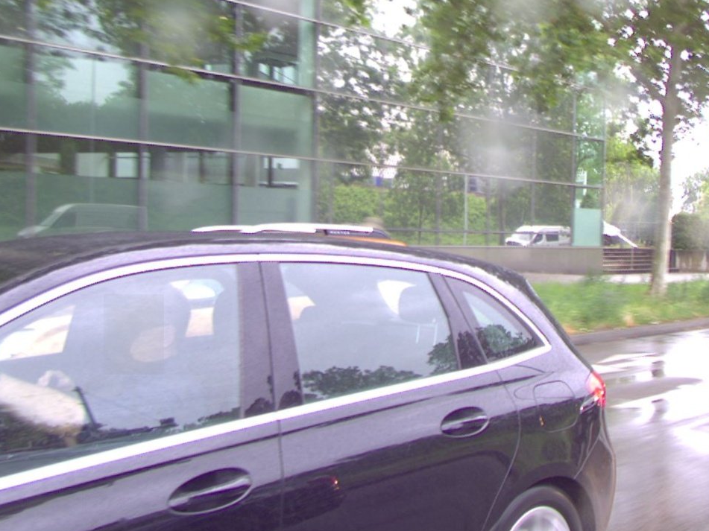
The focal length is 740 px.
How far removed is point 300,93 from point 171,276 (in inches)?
1044

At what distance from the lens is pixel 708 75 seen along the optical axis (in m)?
16.4

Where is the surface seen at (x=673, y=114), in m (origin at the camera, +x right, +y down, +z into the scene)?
(7.38, -3.36, 16.75)

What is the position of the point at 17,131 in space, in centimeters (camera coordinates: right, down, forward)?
(-753, -290, 1682)

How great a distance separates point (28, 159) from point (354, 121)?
18339 millimetres

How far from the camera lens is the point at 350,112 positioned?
1296 inches

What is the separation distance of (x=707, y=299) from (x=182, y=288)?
16.7 metres

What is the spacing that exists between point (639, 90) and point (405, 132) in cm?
1926

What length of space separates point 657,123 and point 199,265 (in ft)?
69.4

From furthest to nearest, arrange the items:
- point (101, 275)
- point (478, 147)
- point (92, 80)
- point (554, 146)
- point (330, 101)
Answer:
point (554, 146) → point (478, 147) → point (330, 101) → point (92, 80) → point (101, 275)

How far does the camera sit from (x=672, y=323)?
13583 mm

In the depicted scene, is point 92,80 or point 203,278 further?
point 92,80

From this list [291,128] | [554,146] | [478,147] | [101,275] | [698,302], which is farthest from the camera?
[554,146]

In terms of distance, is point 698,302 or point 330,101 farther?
point 330,101

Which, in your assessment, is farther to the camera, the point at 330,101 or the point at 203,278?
the point at 330,101

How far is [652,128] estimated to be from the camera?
2030 centimetres

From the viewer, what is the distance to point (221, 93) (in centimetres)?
2823

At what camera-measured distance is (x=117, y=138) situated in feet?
59.6

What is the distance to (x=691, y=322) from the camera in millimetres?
14008

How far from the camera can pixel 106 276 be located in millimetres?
1988

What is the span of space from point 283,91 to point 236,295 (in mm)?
23919

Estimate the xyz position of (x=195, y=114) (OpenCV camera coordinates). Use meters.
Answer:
(-6.34, -5.86, 29.83)

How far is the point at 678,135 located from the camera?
20150mm
